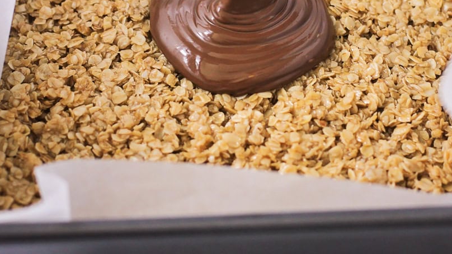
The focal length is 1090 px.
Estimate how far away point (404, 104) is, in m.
0.434
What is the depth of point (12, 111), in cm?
42.5
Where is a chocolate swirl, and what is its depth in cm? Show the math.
Position in the image: (239, 35)
Opposite edges: (150, 18), (333, 41)
Size in pixels = sqrt((333 - 150)^2 + (41 - 18)^2) = 184 px
Actual size ≈ 7.5 cm
Depth = focal length * actual size / size in pixels = 1090 * 7.5 / 184 = 44.4 cm
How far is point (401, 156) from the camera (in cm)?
41.9
